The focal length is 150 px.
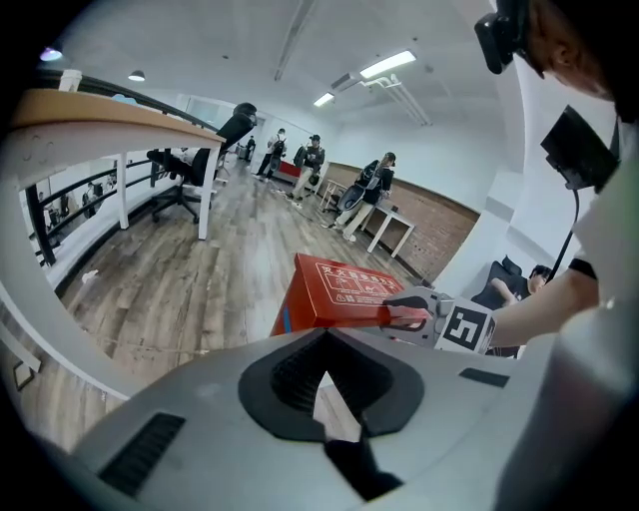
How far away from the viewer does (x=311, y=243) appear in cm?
181.6

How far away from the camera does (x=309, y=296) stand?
10.30 inches

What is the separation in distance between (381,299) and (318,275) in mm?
160

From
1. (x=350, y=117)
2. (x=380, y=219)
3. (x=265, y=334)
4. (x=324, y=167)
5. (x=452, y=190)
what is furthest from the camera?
(x=324, y=167)

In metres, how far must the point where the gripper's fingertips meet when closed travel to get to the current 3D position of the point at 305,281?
0.184

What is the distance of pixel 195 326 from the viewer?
1.739ft

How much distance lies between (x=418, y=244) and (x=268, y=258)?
2491 millimetres

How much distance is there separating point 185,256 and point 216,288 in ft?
1.164

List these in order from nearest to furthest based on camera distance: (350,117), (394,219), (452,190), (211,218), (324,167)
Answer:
1. (211,218)
2. (452,190)
3. (394,219)
4. (350,117)
5. (324,167)

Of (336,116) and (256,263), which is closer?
(256,263)

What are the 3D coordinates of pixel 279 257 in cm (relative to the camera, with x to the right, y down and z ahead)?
(-37.9, 1.8, 127.5)

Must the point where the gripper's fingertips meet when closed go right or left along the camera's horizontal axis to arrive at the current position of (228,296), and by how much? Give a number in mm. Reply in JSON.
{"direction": "left", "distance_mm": 538}

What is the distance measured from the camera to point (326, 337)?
0.100 m

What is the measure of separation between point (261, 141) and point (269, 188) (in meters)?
2.506

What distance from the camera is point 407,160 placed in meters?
2.595

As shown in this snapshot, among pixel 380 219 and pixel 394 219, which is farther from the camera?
pixel 380 219

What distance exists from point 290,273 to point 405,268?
7.528 ft

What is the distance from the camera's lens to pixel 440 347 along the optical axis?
0.165m

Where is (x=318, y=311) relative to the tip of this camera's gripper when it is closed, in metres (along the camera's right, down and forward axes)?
(-0.016, 0.037, 0.126)

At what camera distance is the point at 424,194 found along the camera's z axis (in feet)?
7.775

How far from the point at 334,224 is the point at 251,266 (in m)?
2.045

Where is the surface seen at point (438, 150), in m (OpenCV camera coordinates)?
(2.112, -1.937, 2.025)

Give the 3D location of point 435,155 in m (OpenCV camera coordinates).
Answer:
(2.062, -1.850, 2.086)

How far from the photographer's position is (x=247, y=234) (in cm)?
136.0

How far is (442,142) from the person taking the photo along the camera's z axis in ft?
6.363

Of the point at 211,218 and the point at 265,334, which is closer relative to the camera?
the point at 265,334

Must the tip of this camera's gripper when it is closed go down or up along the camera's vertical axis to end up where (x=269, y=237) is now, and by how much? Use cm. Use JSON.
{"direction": "up", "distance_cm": 24.8}
